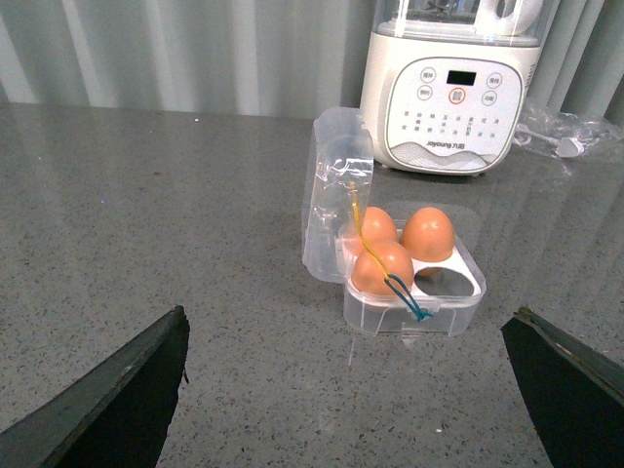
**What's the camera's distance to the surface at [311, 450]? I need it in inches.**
8.2 inches

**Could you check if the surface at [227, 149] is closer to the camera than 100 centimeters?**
Yep

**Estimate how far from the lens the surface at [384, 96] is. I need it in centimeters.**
47.1 centimeters

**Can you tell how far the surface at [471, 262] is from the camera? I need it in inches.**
12.1 inches

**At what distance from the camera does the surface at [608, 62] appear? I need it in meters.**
0.677 meters

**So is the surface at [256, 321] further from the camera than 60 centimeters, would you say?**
Nope

